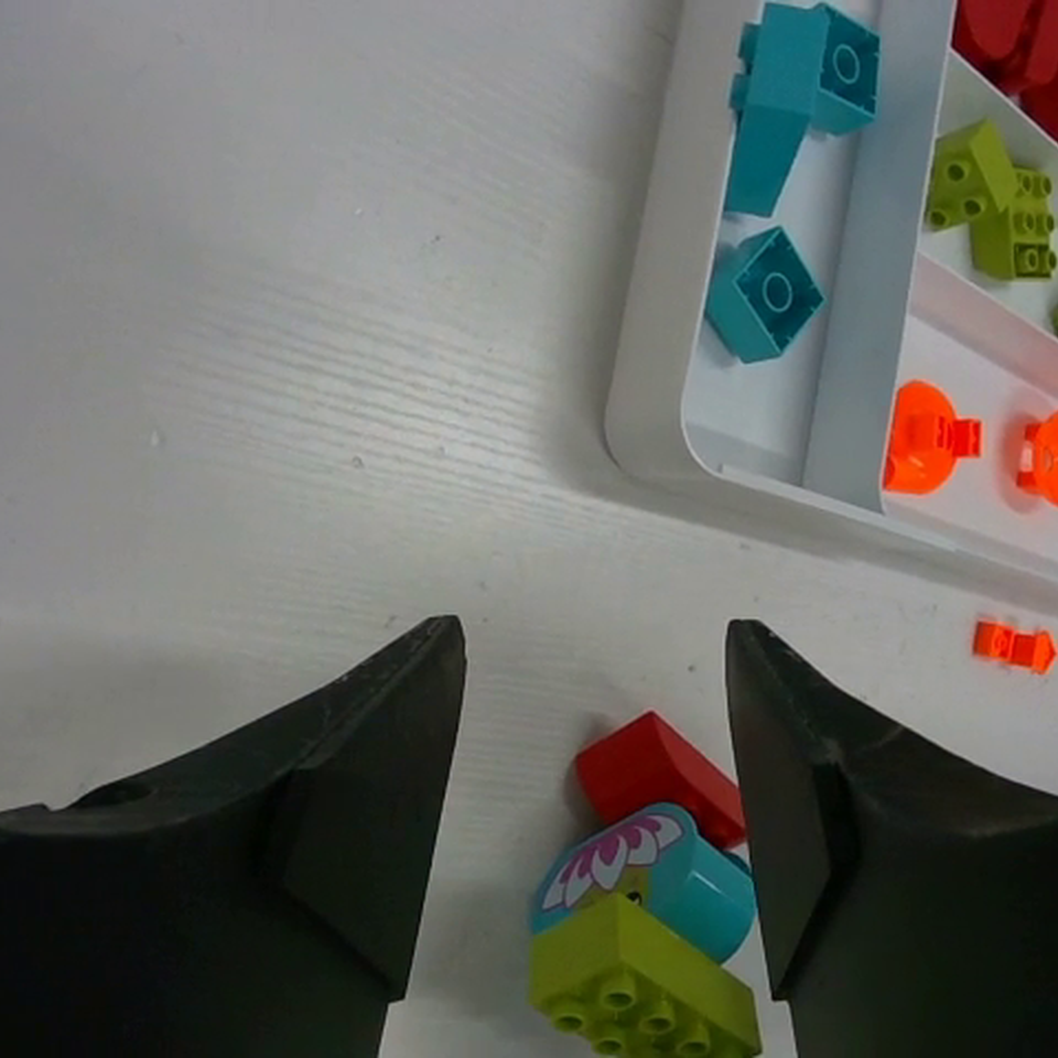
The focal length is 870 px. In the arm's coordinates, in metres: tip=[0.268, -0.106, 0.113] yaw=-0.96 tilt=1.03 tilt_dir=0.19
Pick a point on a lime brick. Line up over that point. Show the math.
Lime brick: pixel (622, 981)
Spot straight below the gripper: (396, 603)
Error right in the picture: about 0.035 m
Error up in the picture: about -0.092 m
Picture right, in the arm's axes = (cos(yaw), sin(yaw)) = (cos(-0.96), sin(-0.96)) = (0.574, -0.819)
Picture up, in the arm's axes = (-sin(yaw), cos(yaw)) = (0.819, 0.574)
Move = error right * picture right + error up * picture up = 0.035 * (0.574, -0.819) + (-0.092) * (0.819, 0.574) = (-0.055, -0.081) m
New position = tip + move = (0.268, -0.106) + (-0.055, -0.081) = (0.213, -0.187) m
Distance to move = sqrt((-0.055)^2 + (-0.081)^2) = 0.098 m
Lined up before moving (within 0.02 m)? 0.098 >= 0.02, so no
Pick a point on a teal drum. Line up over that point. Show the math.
Teal drum: pixel (651, 860)
Spot straight below the gripper: (396, 603)
Error right in the picture: about 0.060 m
Error up in the picture: about -0.074 m
Picture right, in the arm's axes = (cos(yaw), sin(yaw)) = (cos(-0.96), sin(-0.96)) = (0.574, -0.819)
Picture up, in the arm's axes = (-sin(yaw), cos(yaw)) = (0.819, 0.574)
Move = error right * picture right + error up * picture up = 0.060 * (0.574, -0.819) + (-0.074) * (0.819, 0.574) = (-0.026, -0.092) m
New position = tip + move = (0.268, -0.106) + (-0.026, -0.092) = (0.242, -0.198) m
Distance to move = sqrt((-0.026)^2 + (-0.092)^2) = 0.096 m
Lined up before moving (within 0.02 m)? 0.096 >= 0.02, so no
